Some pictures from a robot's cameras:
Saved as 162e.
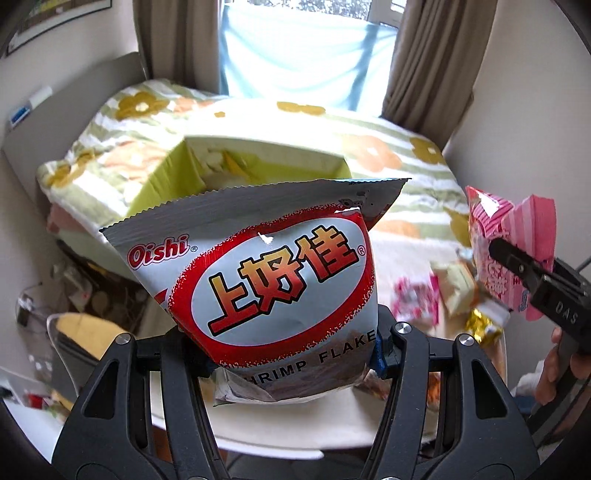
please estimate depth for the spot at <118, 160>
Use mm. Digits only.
629
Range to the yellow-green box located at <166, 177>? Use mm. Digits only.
330
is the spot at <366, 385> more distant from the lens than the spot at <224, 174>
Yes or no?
no
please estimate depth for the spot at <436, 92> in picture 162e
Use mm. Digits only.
1025
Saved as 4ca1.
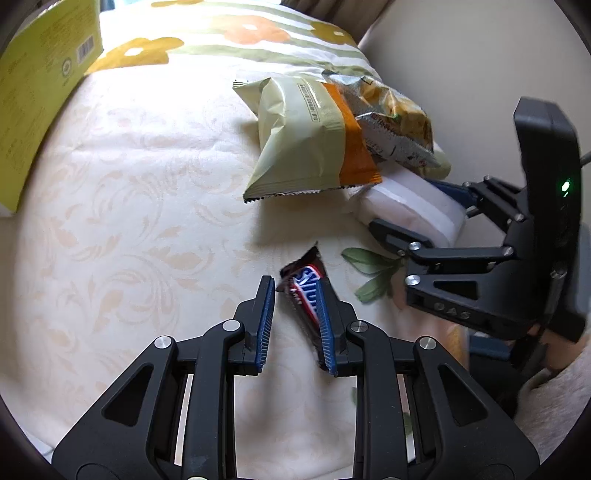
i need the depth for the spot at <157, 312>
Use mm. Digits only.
116
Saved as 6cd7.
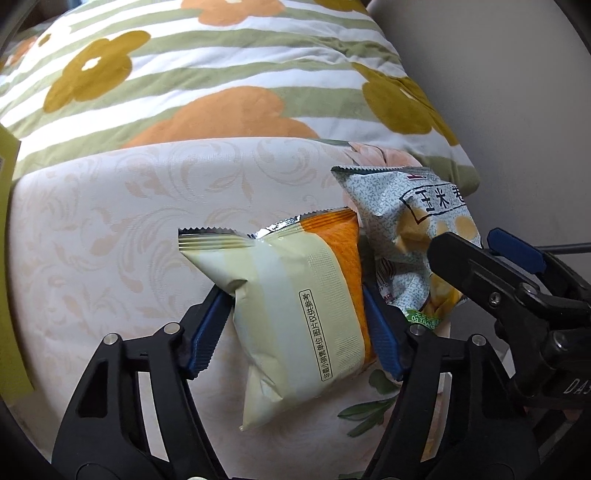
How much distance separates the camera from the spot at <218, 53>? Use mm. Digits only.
347
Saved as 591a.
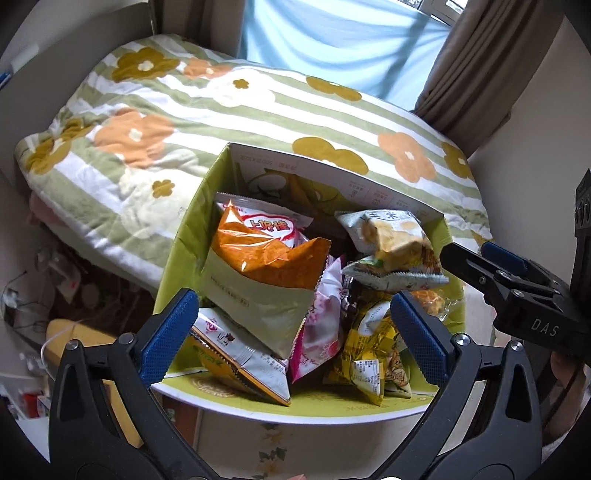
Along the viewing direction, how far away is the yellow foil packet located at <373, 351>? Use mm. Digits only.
187
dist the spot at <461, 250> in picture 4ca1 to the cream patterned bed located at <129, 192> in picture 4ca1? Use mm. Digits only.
227
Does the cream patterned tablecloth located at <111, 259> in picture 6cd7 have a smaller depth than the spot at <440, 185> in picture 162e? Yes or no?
yes
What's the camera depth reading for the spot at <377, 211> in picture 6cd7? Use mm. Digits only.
113
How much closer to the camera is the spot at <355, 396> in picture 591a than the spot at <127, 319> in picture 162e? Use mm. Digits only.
611
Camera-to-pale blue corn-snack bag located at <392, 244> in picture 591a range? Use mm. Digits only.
199
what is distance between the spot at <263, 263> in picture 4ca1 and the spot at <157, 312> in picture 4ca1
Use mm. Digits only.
79
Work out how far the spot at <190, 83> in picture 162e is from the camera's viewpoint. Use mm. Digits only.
1214
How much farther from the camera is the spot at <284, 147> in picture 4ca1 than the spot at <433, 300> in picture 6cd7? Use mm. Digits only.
40
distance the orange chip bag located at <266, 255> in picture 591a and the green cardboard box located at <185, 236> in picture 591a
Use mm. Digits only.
76
